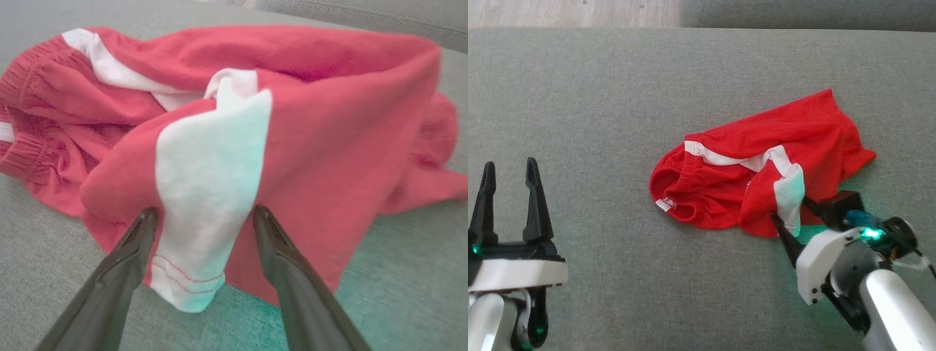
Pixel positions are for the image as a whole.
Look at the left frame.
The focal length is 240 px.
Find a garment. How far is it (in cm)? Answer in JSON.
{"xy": [303, 121], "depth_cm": 8.9}
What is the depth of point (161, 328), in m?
0.112
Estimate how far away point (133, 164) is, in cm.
9.8
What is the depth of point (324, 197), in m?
0.107
